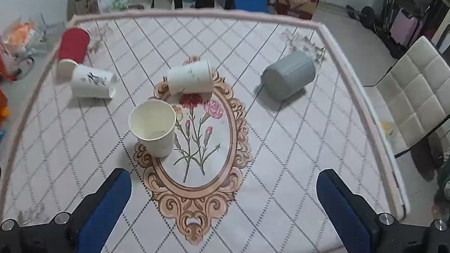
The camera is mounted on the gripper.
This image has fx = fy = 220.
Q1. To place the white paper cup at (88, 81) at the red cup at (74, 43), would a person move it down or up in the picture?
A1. up

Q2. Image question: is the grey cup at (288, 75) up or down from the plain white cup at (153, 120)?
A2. up

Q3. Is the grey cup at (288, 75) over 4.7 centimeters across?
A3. yes

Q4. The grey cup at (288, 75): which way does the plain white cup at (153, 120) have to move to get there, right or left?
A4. right

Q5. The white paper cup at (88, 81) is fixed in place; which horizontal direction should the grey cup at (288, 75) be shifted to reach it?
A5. left

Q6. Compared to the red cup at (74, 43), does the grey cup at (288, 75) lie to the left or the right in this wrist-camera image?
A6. right

